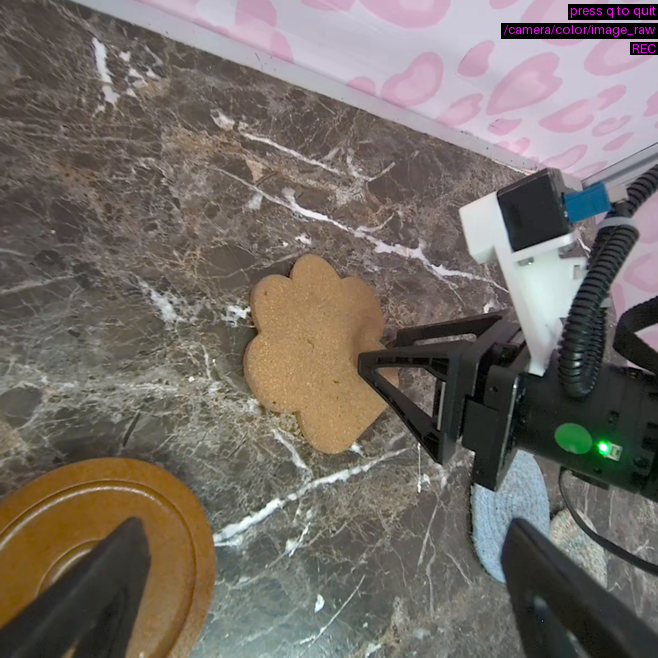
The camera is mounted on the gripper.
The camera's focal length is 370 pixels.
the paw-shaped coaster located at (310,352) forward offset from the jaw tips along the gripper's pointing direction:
15.4 cm.
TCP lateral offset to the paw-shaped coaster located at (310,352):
0.5 cm left.
